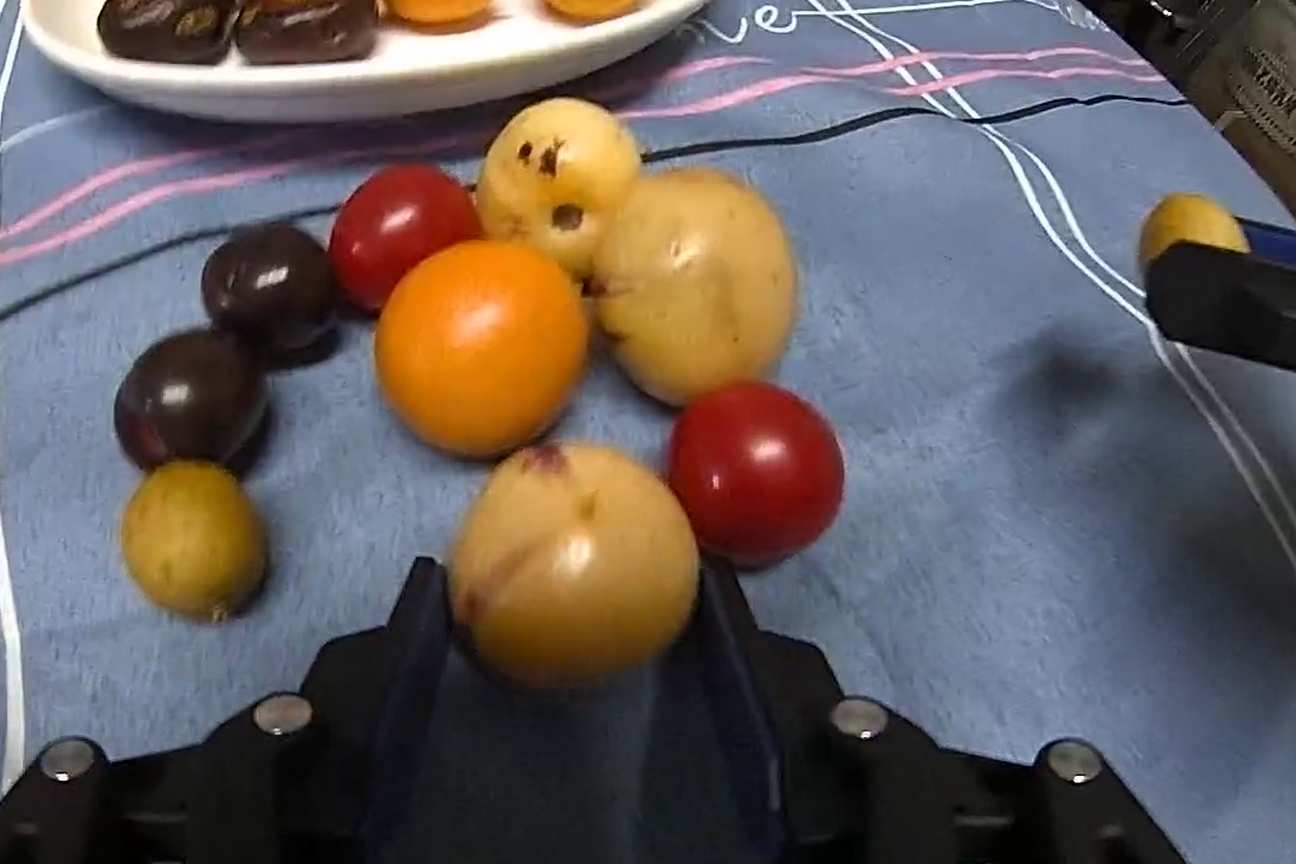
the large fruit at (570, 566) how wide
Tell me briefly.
Maybe 38 mm.
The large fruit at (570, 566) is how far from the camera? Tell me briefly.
Maybe 102 mm.
